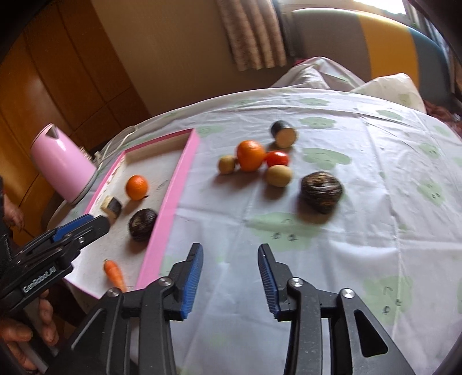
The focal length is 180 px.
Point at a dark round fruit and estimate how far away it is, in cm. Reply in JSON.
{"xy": [321, 191], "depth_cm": 15.3}
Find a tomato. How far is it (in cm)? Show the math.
Location: (277, 158)
Edge pixels: (264, 159), (289, 157)
Size in the image = √((289 − 264)² + (159 − 157)²) = 25 px
Physical size ≈ 3.0 cm
Depth = focal length × physical size ÷ size in the image = 180 × 3.0 ÷ 25 = 21.6 cm
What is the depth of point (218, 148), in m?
0.289
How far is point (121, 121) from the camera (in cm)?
125.3
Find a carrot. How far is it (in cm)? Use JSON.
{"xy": [113, 271], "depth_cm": 16.4}
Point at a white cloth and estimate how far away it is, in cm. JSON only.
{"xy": [375, 230], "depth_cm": 13.0}
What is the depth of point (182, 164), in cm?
24.3
